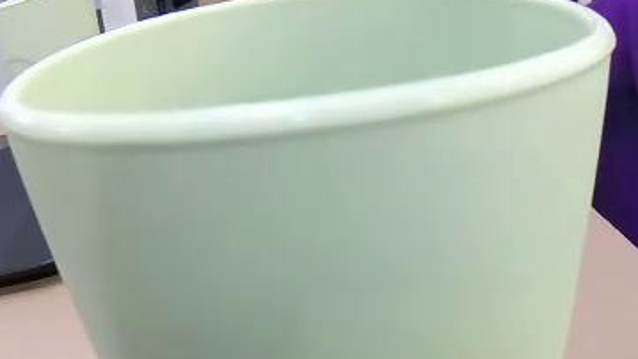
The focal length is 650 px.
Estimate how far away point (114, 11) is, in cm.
371.4
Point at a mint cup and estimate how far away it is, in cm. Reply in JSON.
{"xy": [313, 203], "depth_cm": 5.5}
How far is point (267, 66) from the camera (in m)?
0.119
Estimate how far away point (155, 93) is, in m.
0.109
